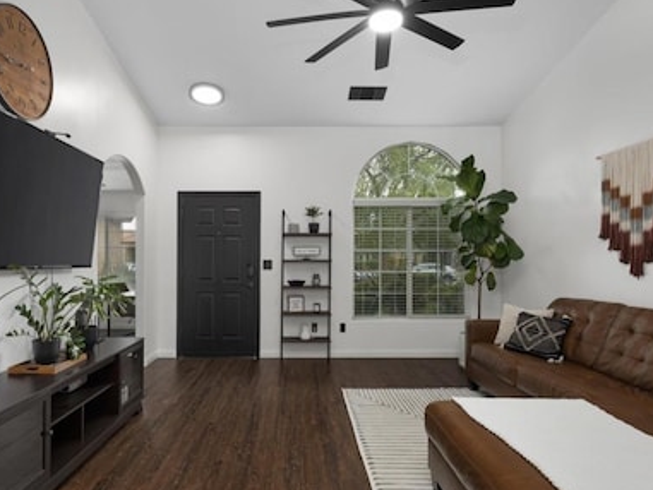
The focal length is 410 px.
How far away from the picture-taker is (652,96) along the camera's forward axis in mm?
3191

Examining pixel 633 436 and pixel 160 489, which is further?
pixel 160 489

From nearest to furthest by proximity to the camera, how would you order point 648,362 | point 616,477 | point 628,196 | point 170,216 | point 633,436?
point 616,477 < point 633,436 < point 648,362 < point 628,196 < point 170,216

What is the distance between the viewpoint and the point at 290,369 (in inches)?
183

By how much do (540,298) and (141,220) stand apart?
4.57 meters

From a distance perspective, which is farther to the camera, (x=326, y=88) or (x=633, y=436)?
(x=326, y=88)

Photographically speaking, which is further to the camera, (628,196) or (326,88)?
(326,88)

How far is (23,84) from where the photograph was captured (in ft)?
8.53

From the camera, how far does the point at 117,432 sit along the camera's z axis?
9.25 feet

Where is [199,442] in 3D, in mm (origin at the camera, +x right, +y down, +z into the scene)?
(-877, 1354, 2701)

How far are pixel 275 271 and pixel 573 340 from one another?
10.6ft

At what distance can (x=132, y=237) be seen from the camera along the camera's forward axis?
661 cm

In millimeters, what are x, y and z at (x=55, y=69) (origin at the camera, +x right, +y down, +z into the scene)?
(-2020, -1293, 2981)

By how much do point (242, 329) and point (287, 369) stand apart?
2.86 ft

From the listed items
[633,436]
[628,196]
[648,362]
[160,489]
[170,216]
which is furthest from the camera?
[170,216]

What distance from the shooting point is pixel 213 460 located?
8.08 ft

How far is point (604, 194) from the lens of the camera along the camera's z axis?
367cm

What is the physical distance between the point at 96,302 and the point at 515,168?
189 inches

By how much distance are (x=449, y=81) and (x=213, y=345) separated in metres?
4.14

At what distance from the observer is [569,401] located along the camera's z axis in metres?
2.24

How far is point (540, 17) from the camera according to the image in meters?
3.73

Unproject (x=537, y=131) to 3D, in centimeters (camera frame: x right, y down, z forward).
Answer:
(228, -124, 470)

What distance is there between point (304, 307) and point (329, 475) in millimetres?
2954
